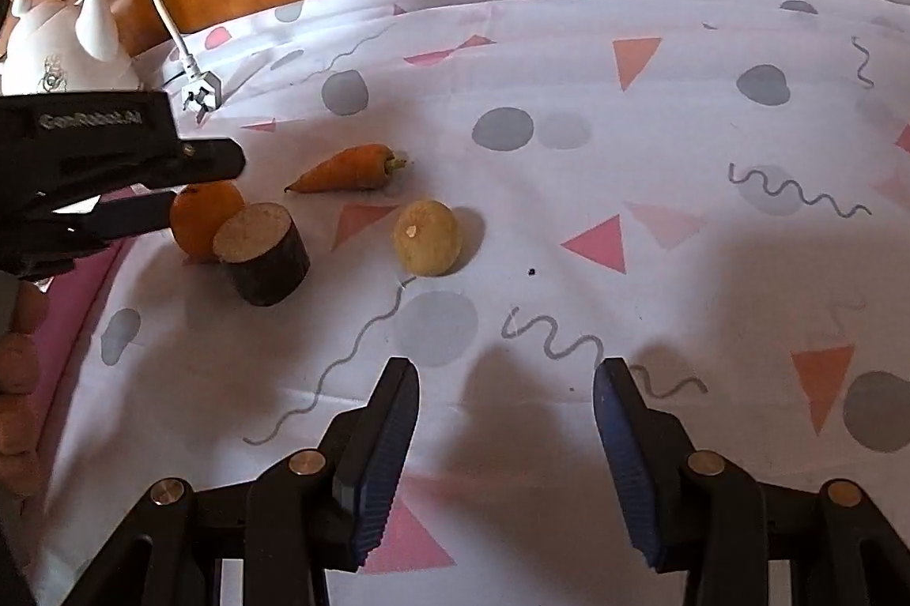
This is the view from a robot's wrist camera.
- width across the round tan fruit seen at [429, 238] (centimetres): 2.6
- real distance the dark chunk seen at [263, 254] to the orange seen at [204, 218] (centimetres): 4.8
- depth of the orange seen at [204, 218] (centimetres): 18.7
